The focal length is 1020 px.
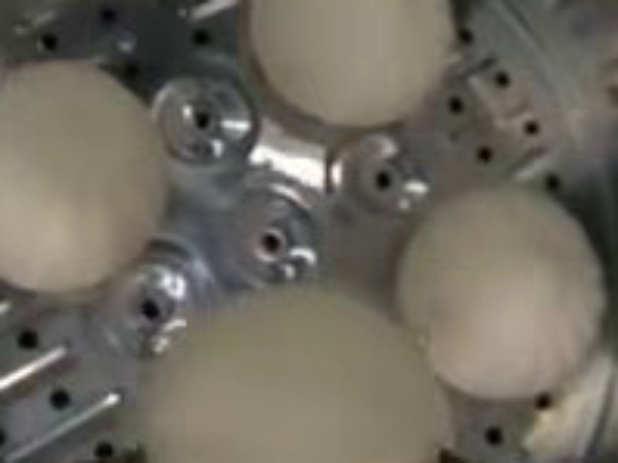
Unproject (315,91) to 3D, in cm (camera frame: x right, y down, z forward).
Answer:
(0.2, -5.0, 37.0)

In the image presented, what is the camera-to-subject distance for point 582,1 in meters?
0.379

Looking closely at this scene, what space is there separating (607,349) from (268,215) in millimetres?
135

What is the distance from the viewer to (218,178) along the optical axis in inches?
14.67

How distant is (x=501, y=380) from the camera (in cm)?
35.4

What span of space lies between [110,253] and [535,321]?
143 millimetres

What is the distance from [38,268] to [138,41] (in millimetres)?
105

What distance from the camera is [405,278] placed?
0.373m

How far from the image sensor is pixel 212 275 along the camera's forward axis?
363mm

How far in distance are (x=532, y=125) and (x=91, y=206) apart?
191mm

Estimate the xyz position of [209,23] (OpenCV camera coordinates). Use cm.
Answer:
(-3.8, -7.9, 38.6)

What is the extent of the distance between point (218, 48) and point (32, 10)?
0.230ft

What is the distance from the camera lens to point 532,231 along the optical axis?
0.355 metres

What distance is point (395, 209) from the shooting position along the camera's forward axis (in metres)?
0.390

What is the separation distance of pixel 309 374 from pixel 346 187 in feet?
0.521

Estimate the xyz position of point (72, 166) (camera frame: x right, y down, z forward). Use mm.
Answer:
(-73, -20, 310)

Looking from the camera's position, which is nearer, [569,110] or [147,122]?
[147,122]

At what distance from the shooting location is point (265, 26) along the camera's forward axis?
1.214 feet

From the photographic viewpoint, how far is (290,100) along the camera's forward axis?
1.257 ft
